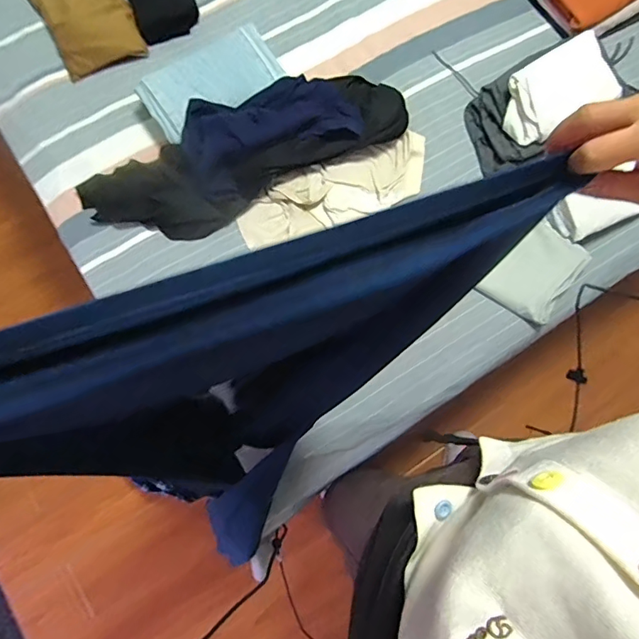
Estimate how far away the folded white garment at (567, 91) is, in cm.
92.6
